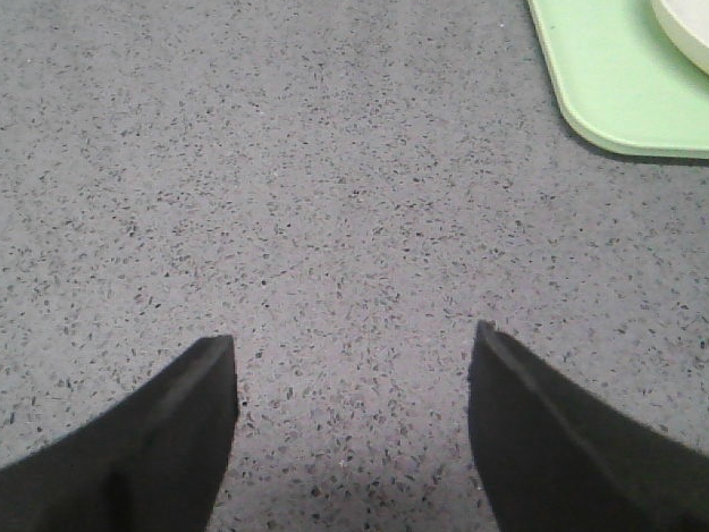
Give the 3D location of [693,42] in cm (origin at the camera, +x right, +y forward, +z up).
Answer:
(19.0, 31.0, 12.5)

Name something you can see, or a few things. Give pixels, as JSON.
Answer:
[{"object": "round cream plate", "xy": [691, 27]}]

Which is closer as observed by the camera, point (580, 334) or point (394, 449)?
point (394, 449)

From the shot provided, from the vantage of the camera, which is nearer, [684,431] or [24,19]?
[684,431]

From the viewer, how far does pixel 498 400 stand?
0.103 m

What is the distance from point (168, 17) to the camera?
339 mm

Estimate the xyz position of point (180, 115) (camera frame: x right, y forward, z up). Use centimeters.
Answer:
(-9.2, 29.3, 8.0)

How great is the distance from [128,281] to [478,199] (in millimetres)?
165

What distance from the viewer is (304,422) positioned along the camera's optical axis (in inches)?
8.16

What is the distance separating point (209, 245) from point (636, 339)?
187 mm

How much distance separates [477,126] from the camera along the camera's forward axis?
0.302 m

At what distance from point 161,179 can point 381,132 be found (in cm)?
11.5

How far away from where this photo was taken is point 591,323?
9.38 inches

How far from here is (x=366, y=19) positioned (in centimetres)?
35.1

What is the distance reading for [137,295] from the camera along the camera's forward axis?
0.763 ft

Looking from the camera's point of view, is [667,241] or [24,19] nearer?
[667,241]

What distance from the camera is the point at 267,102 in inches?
11.88

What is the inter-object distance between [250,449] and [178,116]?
17.9 centimetres
